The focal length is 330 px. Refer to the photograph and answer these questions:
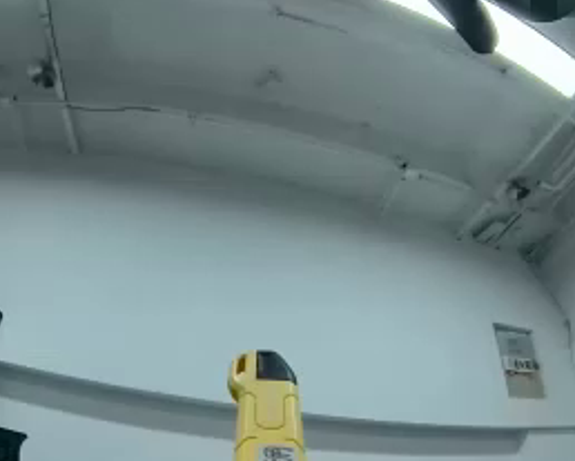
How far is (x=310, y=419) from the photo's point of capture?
1.556 metres

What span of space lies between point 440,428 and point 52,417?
2.141 m

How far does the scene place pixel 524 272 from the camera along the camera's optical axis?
8.587 ft

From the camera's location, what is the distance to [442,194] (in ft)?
8.120

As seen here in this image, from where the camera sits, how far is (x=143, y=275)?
5.718 feet

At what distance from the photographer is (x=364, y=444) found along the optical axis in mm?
1526

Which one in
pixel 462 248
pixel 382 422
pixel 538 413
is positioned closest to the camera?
pixel 382 422

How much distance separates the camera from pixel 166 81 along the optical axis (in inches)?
84.77

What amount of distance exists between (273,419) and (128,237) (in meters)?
1.996

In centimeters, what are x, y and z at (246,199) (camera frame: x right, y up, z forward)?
(-27.7, 21.6, 230.7)

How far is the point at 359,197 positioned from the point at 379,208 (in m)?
0.173

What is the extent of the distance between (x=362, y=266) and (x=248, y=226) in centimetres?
77.3

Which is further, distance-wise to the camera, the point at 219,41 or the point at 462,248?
the point at 462,248

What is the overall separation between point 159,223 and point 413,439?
77.82 inches

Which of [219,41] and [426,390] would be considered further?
[219,41]

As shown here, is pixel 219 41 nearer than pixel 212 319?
No

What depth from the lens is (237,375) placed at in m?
0.141

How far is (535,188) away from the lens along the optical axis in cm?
222.8

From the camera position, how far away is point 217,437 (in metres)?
1.390

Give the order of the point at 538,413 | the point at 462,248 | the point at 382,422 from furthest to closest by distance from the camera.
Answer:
the point at 462,248, the point at 538,413, the point at 382,422

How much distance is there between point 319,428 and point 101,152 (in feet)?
7.781

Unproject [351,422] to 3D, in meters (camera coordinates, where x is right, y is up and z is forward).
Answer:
(0.357, -1.010, 1.592)

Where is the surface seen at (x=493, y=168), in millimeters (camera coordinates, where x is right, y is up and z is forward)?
(1549, 523, 2412)
